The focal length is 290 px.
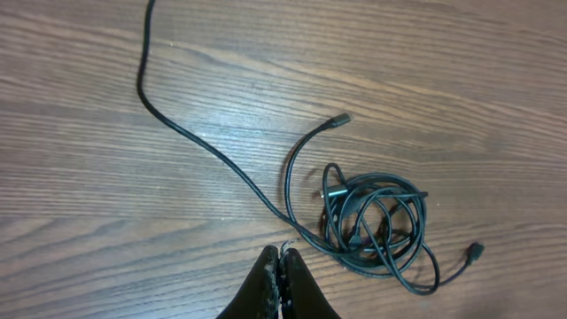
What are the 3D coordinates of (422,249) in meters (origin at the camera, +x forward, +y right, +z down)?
(0.340, 0.164, 0.106)

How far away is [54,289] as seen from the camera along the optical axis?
22.5cm

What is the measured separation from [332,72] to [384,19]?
102 millimetres

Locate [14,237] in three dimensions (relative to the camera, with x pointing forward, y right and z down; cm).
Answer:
(21.9, -20.7, 6.0)

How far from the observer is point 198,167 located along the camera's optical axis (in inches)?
10.43

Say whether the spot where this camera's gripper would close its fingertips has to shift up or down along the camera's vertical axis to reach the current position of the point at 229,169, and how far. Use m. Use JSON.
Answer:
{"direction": "up", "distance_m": 0.025}

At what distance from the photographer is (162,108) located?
25.8 cm

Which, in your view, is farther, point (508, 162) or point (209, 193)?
point (508, 162)

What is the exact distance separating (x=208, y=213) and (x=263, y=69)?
5.96 inches

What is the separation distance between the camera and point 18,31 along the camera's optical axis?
22.8 cm

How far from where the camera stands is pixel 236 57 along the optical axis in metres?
0.283

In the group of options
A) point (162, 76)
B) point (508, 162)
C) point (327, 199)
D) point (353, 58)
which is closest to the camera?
point (162, 76)

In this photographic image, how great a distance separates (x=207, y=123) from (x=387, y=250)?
0.226 metres

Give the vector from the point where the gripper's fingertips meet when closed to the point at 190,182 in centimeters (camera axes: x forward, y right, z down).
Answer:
(16.7, -8.4, -1.3)

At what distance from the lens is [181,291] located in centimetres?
25.4

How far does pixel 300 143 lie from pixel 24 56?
0.244 meters

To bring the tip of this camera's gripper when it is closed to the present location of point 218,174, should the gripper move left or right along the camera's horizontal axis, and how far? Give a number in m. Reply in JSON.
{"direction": "left", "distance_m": 0.061}

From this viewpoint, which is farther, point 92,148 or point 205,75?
point 205,75

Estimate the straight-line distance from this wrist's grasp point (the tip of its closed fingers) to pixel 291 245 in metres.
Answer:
0.201

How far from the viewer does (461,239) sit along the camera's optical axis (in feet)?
1.177

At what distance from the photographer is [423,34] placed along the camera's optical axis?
360 mm

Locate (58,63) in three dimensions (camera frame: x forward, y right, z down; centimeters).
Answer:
(23.5, -18.6, -8.0)

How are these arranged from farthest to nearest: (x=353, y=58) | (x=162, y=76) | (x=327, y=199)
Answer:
(x=353, y=58) → (x=327, y=199) → (x=162, y=76)

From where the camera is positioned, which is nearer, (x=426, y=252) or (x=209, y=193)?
(x=209, y=193)

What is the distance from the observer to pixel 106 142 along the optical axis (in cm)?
24.3

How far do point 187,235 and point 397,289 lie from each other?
23.9cm

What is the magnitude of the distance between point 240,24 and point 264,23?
2.5cm
